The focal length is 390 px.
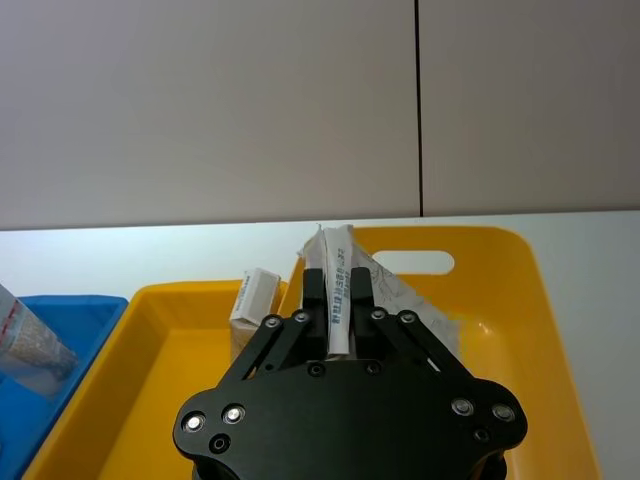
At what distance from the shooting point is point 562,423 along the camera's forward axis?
0.774 ft

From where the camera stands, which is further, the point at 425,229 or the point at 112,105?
the point at 112,105

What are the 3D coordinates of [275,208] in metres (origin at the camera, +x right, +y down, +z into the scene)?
(-0.069, -0.045, 0.591)

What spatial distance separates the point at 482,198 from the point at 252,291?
342 mm

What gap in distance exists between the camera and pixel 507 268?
1.143 feet

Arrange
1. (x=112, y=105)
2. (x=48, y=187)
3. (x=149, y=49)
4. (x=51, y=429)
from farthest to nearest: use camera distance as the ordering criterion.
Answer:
(x=48, y=187) → (x=112, y=105) → (x=149, y=49) → (x=51, y=429)

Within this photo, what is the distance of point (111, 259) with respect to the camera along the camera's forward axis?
23.37 inches

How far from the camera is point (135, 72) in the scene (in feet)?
1.58

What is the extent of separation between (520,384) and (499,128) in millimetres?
282

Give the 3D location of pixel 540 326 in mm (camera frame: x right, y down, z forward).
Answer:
(160, 64, 284)

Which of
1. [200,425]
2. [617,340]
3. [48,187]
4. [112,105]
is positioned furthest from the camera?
[48,187]

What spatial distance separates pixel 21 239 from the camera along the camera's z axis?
0.68 meters

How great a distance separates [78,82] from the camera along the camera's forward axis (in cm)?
50.5

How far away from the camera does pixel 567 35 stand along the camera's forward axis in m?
0.38

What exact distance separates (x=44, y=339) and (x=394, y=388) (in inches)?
15.45

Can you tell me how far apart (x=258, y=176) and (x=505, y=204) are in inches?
13.37

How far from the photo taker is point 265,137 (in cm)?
51.3

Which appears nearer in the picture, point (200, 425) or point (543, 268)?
point (200, 425)

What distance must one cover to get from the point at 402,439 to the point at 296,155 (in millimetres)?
457

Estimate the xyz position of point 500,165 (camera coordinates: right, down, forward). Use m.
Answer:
(0.222, -0.091, 0.484)

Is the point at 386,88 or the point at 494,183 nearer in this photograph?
the point at 386,88

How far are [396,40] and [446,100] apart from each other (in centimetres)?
8.8

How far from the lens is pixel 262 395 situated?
4.36 inches
